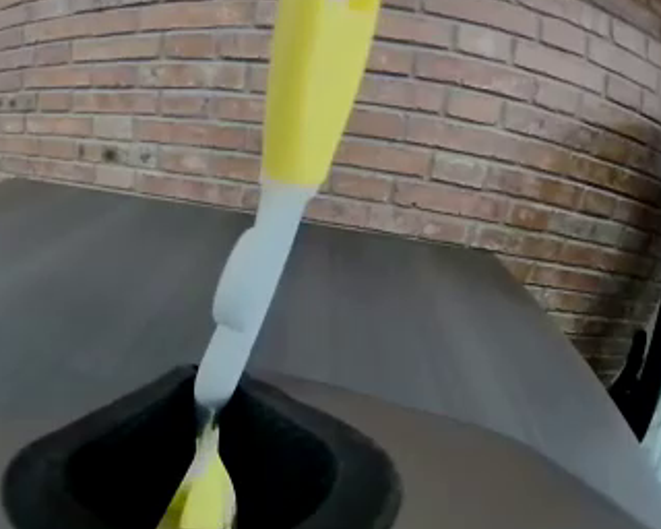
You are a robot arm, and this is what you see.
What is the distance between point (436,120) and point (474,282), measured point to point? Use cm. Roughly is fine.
29 centimeters
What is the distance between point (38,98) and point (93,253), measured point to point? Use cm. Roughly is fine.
53 centimeters
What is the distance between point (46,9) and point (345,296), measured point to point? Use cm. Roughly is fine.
90 centimeters
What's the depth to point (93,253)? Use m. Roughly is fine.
0.37 meters
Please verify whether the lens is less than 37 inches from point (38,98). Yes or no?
yes
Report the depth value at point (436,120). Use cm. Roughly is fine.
56 centimeters
